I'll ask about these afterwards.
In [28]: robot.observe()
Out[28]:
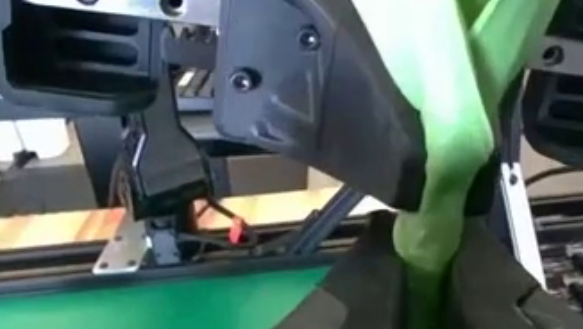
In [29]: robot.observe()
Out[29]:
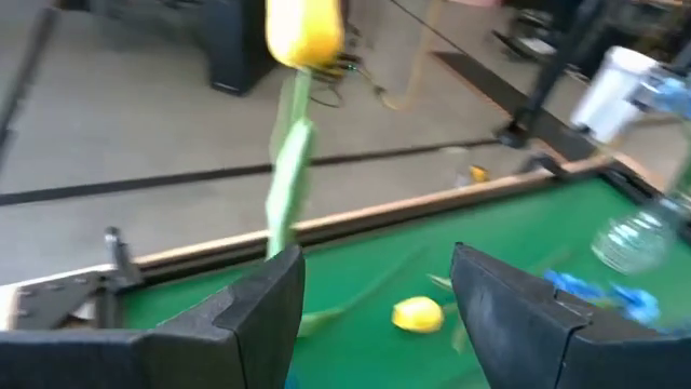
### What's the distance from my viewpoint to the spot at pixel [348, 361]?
0.344 m

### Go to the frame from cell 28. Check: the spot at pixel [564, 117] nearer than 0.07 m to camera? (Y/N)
N

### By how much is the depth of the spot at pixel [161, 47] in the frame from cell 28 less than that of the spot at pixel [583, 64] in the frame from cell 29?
3.540 m

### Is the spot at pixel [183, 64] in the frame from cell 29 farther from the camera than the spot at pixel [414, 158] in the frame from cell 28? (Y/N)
Y

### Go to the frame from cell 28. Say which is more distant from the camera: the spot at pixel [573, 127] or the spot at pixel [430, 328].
The spot at pixel [573, 127]

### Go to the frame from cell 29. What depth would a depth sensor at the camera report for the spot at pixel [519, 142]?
2.501 m

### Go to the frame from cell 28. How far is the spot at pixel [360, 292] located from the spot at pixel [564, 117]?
0.124 m

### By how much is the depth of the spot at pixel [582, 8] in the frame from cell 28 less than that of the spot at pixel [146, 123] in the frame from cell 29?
1.721 m

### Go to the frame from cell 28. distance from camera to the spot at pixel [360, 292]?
0.072 m

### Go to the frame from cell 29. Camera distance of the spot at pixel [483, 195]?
0.564 m

